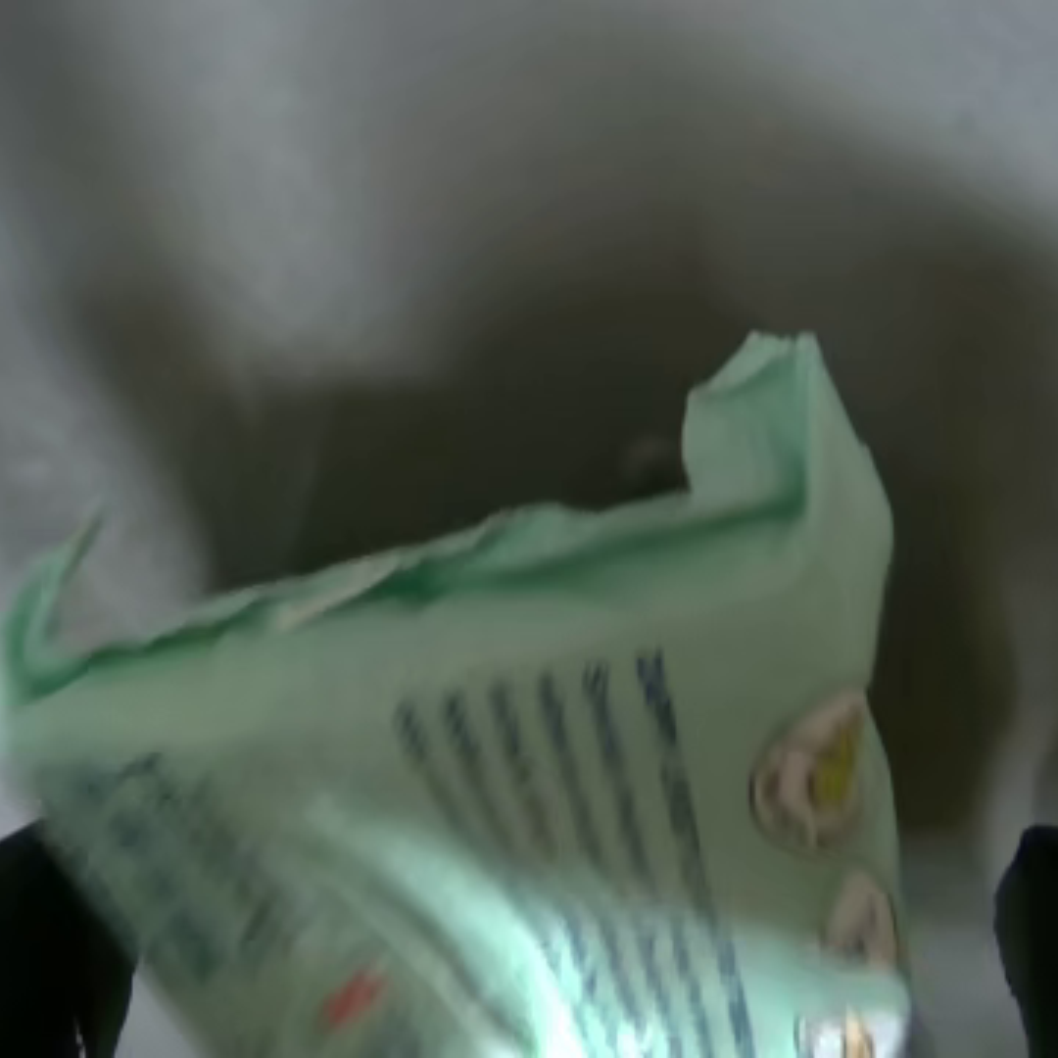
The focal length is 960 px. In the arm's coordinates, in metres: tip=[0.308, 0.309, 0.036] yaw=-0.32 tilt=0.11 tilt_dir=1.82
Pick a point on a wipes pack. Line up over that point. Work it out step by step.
Wipes pack: at (462, 797)
Going straight down, the gripper lands at: (552, 869)
Error right in the picture ≈ -0.006 m
Error up in the picture ≈ 0.021 m
Picture right, in the arm's axes = (cos(yaw), sin(yaw)) = (cos(-0.32), sin(-0.32)) = (0.949, -0.315)
Picture up, in the arm's axes = (-sin(yaw), cos(yaw)) = (0.315, 0.949)
Move = error right × picture right + error up × picture up = -0.006 × (0.949, -0.315) + 0.021 × (0.315, 0.949) = (0.001, 0.022) m
Goal = tip + move = (0.308, 0.309) + (0.001, 0.022) = (0.309, 0.331) m
Distance to move = √(0.001² + 0.022²) = 0.022 m
Lined up already (within 0.02 m)? 0.022 ≥ 0.02, so no
